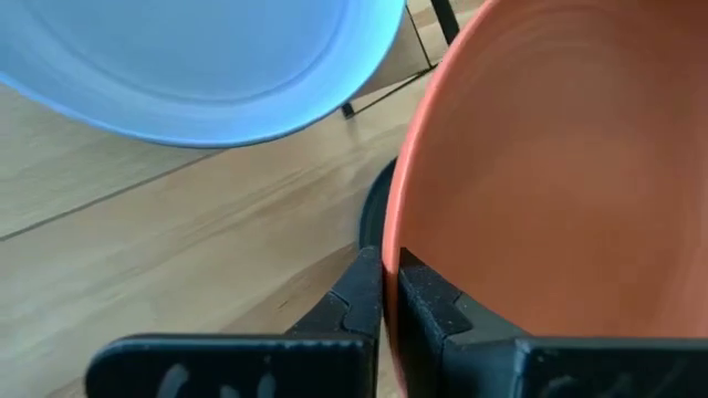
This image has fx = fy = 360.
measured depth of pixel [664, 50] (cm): 14
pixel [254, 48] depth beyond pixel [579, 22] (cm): 5
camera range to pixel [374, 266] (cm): 9
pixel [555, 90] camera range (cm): 13
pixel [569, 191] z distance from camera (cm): 15
